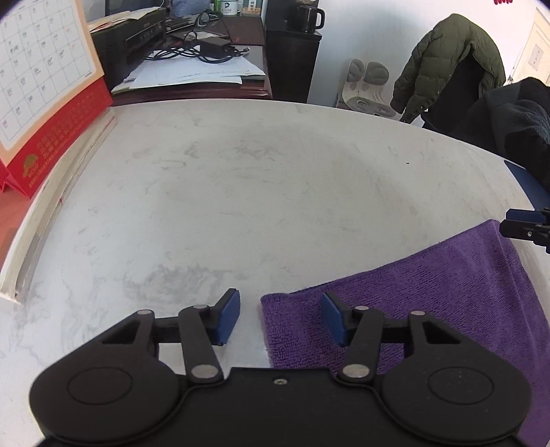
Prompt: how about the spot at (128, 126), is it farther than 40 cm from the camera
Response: nope

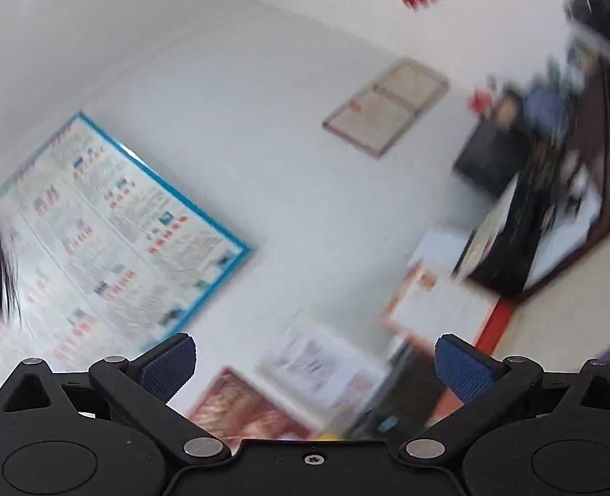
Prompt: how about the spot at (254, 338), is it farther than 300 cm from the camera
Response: nope

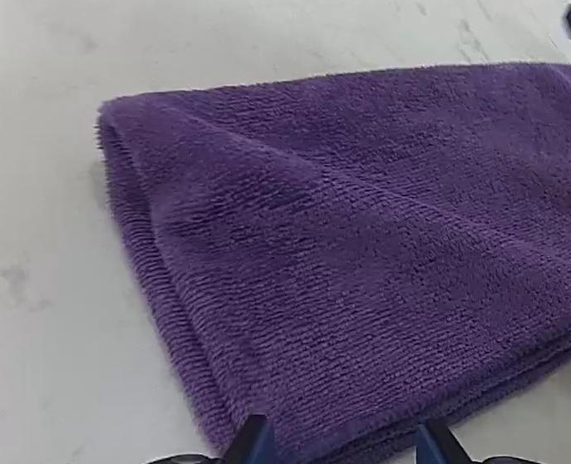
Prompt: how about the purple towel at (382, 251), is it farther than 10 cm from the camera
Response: yep

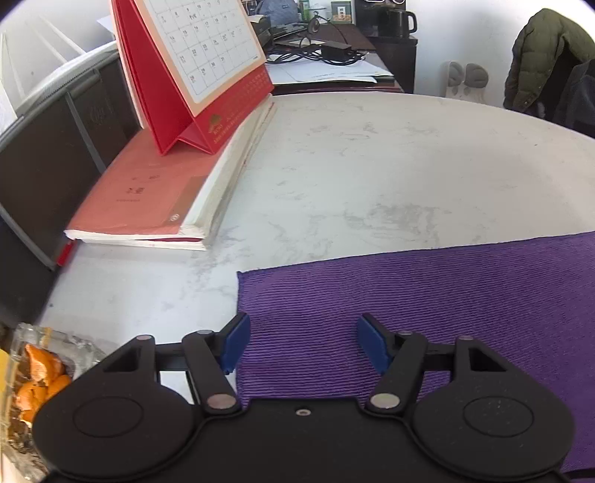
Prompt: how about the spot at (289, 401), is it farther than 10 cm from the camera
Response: nope

